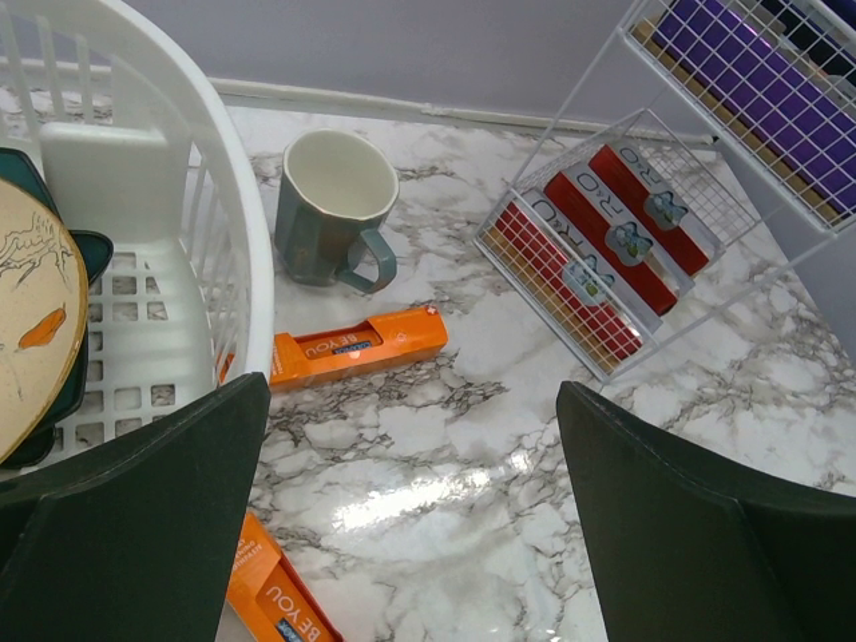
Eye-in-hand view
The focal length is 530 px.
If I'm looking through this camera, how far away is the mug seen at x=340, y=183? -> 38.8 cm
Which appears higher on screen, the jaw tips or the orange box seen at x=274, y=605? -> the jaw tips
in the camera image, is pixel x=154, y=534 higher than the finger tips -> no
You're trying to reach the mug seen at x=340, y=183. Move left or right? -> left
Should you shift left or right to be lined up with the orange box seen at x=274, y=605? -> left
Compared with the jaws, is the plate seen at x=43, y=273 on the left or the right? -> left
